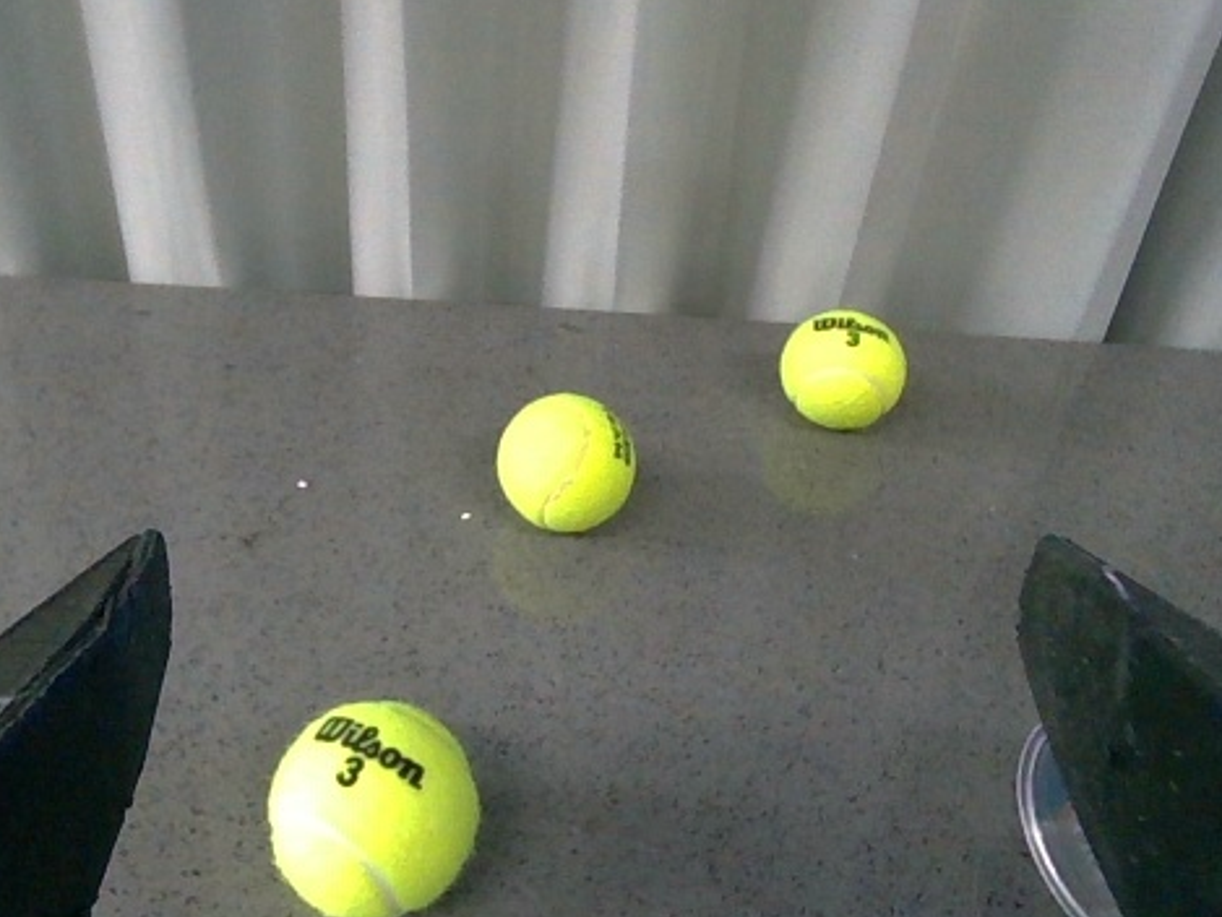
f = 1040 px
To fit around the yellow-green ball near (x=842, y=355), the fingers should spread 0.068 metres.
